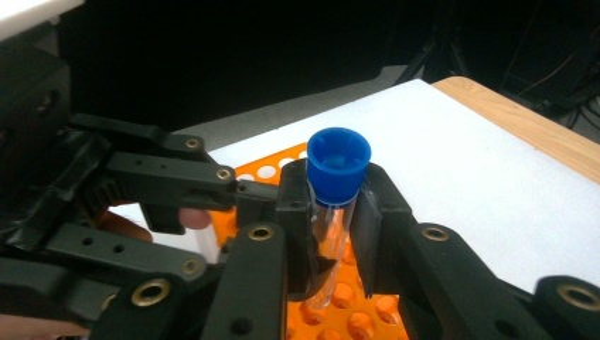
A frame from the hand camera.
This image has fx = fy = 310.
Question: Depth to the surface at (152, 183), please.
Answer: Roughly 125 mm

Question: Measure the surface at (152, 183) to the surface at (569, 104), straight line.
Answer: Roughly 1744 mm

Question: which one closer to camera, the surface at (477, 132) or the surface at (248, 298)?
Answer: The surface at (248, 298)

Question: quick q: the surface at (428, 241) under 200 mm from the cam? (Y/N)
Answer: Y

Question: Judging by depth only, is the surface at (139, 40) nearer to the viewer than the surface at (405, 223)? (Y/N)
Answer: N

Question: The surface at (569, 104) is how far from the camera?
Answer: Roughly 1322 mm

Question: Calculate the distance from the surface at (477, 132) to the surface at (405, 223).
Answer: Roughly 379 mm

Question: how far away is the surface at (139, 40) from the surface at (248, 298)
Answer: Roughly 1026 mm

